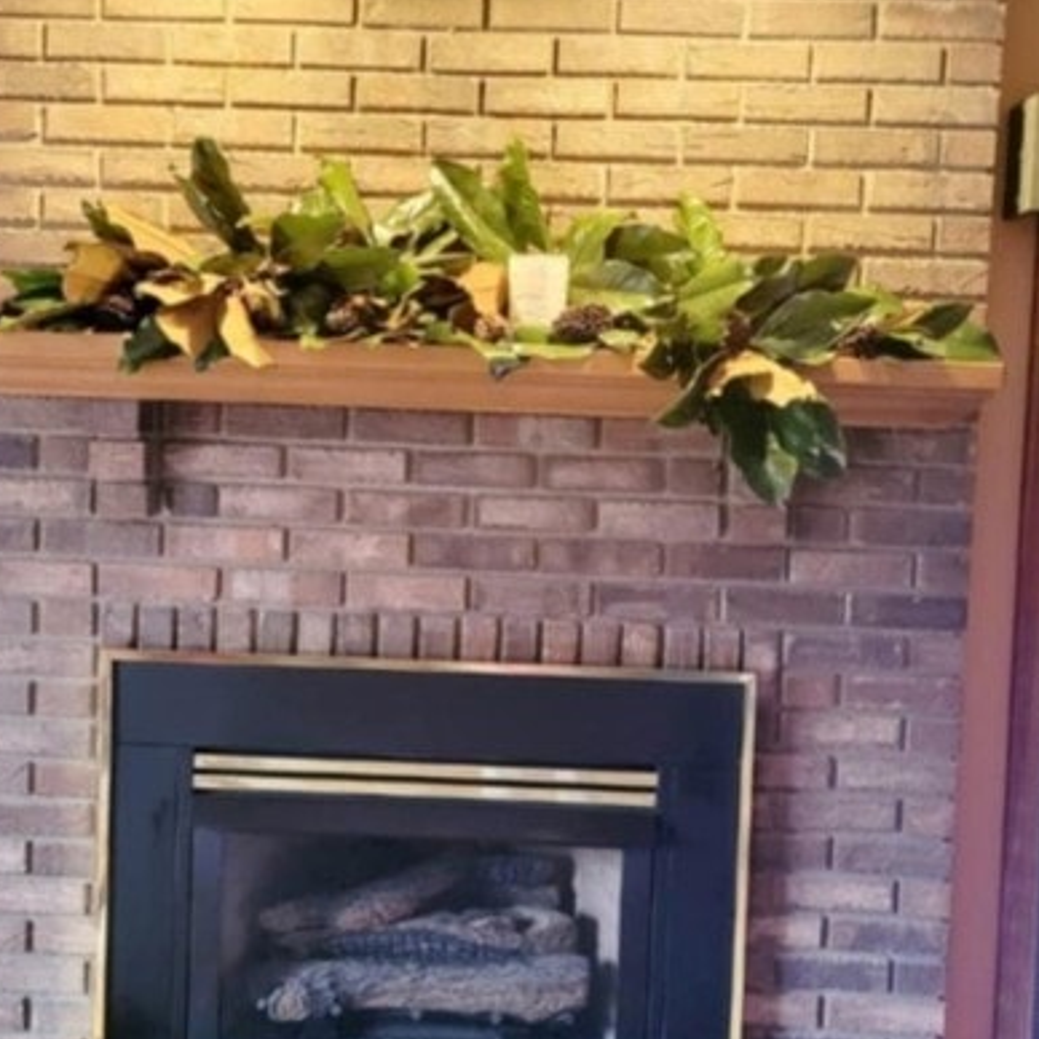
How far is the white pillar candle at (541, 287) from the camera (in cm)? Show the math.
Edge pixels: (538, 251), (538, 332)
Actual size ≈ 11.2 cm
Apparent size = 332 - 251 = 81 px
Focal length ≈ 1430 px
Distance from the camera = focal length * actual size / apparent size = 1430 * 11.2 / 81 = 197.7 cm
